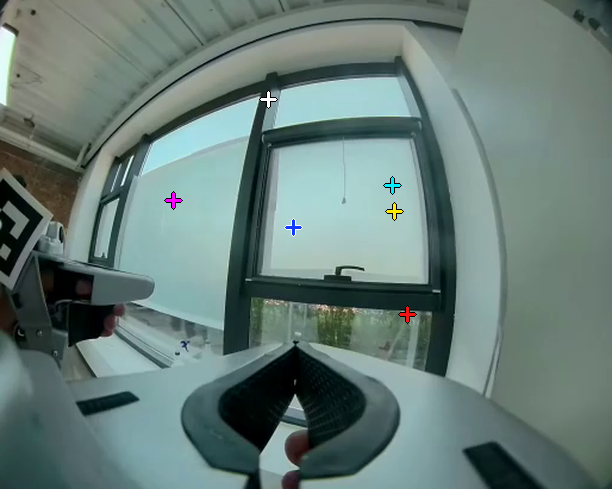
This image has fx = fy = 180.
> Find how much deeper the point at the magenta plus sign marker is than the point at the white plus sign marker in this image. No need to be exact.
177 mm.
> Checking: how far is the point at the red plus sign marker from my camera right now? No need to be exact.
705 mm.
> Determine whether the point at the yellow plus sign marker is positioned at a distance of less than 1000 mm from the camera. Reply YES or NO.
YES.
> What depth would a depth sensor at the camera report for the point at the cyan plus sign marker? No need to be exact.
807 mm.
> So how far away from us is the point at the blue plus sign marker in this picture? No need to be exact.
880 mm.
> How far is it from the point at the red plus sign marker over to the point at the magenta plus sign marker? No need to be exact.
1666 mm.
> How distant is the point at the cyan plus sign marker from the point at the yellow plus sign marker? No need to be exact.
136 mm.
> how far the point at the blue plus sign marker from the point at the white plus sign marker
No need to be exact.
893 mm.
